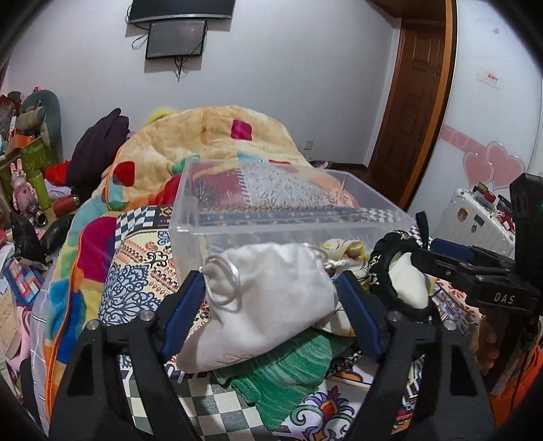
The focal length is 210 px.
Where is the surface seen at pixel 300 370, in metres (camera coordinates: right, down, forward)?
(0.017, 0.090, 0.100)

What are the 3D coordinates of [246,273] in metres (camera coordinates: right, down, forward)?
(-0.013, 0.028, 0.104)

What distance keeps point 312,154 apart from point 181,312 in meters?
2.074

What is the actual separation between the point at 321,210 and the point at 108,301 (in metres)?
0.331

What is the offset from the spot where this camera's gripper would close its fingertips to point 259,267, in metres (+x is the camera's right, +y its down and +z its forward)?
(-0.007, -0.010, -0.026)

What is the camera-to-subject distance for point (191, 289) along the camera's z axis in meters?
0.091

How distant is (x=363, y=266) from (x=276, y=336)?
87 millimetres

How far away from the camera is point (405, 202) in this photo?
4.019 feet

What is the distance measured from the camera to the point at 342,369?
0.125 metres

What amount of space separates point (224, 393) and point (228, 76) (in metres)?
1.668

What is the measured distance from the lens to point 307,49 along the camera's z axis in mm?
1282

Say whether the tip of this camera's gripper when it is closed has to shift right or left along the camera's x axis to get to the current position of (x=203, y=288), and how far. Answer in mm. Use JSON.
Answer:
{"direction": "left", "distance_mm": 37}

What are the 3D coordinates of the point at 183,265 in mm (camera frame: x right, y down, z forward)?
(-65, 34, 140)

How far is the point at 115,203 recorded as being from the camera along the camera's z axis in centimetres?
45.6

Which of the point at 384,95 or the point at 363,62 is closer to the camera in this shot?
the point at 363,62

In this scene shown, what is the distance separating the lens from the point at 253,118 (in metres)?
0.795

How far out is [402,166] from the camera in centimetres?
179.4

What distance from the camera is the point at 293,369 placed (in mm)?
101

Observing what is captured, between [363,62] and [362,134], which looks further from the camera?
[362,134]

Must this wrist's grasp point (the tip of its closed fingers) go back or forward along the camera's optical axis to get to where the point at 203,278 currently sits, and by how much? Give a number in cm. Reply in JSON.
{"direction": "back", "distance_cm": 2.4}

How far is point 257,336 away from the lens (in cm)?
9.4

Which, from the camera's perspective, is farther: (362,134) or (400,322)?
(362,134)

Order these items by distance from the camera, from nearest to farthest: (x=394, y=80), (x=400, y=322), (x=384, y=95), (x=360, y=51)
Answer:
(x=400, y=322)
(x=360, y=51)
(x=394, y=80)
(x=384, y=95)

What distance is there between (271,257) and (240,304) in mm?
30

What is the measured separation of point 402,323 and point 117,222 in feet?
1.224

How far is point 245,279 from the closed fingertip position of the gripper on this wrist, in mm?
31

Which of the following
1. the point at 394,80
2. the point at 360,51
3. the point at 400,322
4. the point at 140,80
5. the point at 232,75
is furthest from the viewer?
the point at 394,80
